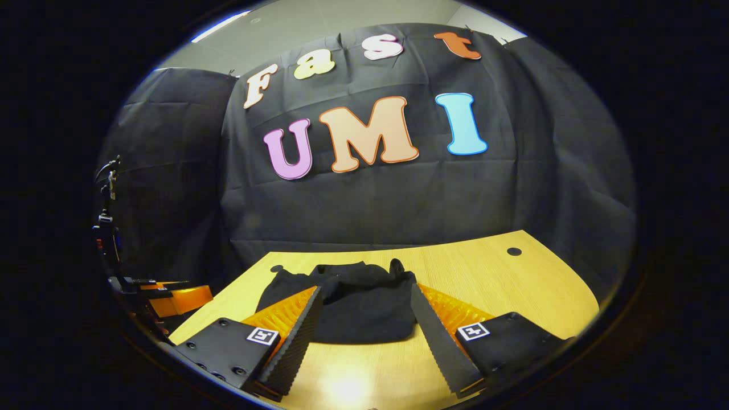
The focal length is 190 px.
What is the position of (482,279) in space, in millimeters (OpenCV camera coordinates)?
(300, 158, 375)

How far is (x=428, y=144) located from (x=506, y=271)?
566 mm

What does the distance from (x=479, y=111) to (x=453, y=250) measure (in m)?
0.632

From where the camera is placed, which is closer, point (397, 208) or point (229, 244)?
point (397, 208)

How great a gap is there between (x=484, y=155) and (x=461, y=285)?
556 millimetres

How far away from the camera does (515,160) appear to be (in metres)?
0.528

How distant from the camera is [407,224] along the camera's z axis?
740mm

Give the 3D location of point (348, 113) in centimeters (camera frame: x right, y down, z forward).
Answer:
(-5.1, -51.5, 65.4)

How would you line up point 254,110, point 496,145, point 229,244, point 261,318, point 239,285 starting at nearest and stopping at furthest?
point 261,318
point 239,285
point 496,145
point 254,110
point 229,244

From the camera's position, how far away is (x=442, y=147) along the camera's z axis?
618 millimetres

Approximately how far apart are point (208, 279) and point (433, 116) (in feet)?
4.695

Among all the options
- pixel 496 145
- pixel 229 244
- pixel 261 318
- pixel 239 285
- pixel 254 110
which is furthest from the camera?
pixel 229 244

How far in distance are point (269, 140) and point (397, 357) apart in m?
1.026

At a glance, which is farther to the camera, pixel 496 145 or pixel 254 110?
pixel 254 110

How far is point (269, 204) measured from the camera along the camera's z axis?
87.0cm

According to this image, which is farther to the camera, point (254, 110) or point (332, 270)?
point (254, 110)

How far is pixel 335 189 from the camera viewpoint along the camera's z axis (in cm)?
77.6

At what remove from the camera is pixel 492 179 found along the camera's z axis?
1.927 feet

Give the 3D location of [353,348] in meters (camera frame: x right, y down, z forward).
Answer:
(-0.014, 0.244, 0.253)

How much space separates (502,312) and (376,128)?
0.774 m

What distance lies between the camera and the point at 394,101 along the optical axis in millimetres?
600

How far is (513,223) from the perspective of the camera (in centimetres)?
59.9

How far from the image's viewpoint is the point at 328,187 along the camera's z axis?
0.780m
